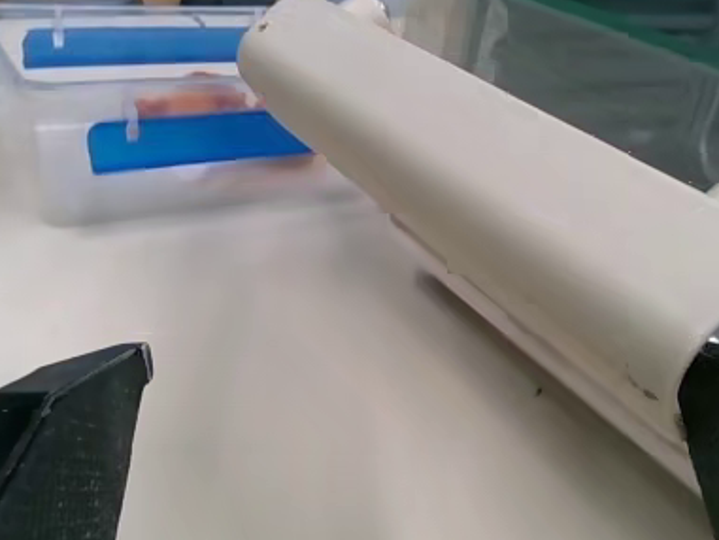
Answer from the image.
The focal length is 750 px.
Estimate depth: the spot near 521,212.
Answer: 110 millimeters
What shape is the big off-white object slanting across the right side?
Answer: a long bar with rounded edges
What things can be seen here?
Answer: off-white bar, clear containers, blue clips, pale surface, black gripper fingers
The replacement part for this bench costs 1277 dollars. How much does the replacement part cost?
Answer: 1277 dollars
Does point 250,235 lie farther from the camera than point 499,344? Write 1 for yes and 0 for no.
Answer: 1
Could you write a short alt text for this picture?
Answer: A thick off-white bar slants over a pale surface near clear plastic containers with blue clips.
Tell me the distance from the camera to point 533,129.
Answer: 119 millimeters
